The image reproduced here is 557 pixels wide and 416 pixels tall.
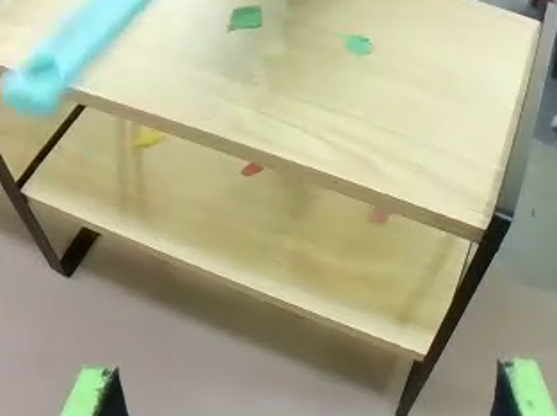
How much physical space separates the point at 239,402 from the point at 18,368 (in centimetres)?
24.3

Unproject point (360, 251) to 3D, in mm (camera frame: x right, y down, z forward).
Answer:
(68, 36, 531)

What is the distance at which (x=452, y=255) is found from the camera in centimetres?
52.9

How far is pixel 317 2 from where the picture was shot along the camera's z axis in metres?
0.44

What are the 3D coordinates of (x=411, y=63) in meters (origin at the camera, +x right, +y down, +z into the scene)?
(0.087, -0.095, 0.405)

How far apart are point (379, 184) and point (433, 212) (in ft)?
0.11

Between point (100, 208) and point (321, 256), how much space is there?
0.20 metres

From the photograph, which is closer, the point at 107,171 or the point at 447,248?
the point at 447,248

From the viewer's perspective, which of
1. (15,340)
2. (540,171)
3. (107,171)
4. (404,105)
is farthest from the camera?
(540,171)

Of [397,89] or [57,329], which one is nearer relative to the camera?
[397,89]

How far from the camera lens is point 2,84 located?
65.4 centimetres

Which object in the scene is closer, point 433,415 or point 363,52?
point 363,52

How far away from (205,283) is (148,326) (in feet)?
0.26

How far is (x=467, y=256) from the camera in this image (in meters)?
0.52

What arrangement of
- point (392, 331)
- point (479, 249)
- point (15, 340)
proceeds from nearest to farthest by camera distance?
point (479, 249), point (392, 331), point (15, 340)

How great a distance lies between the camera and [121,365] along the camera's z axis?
641 millimetres

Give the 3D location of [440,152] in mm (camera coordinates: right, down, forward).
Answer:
(94, -33, 362)

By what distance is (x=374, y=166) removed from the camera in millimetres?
357

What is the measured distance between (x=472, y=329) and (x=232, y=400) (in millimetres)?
266

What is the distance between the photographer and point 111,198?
56.4 cm

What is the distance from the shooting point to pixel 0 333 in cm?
66.0

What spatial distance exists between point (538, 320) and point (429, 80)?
1.275 ft

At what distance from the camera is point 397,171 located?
1.165ft
